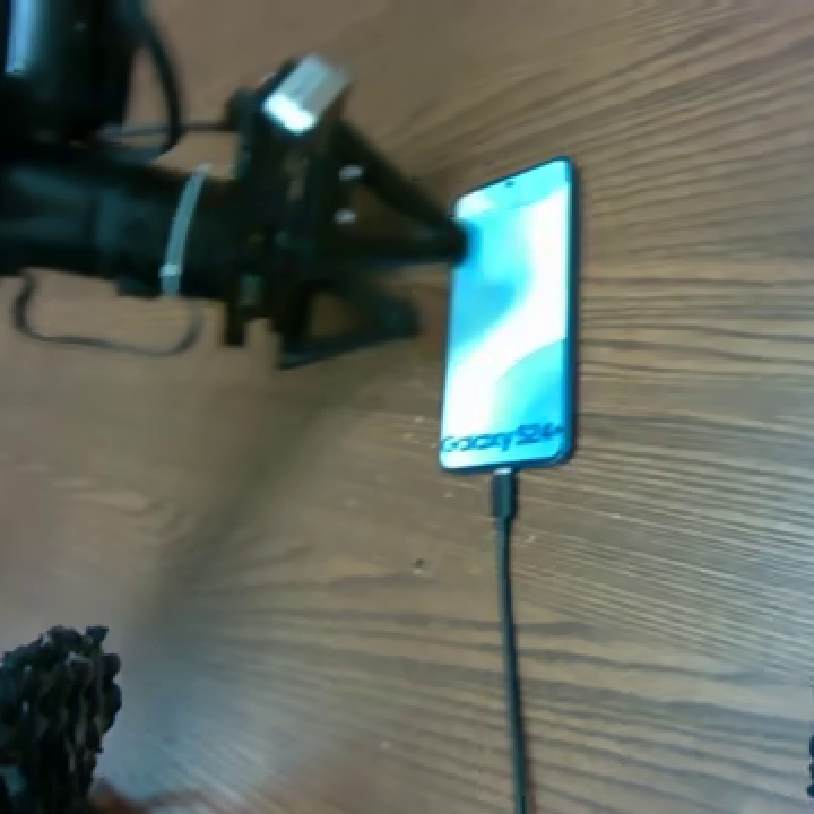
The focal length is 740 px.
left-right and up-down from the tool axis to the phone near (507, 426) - right 1.3 centimeters, down 8.4 centimeters
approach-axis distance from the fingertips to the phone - 24.3 centimeters
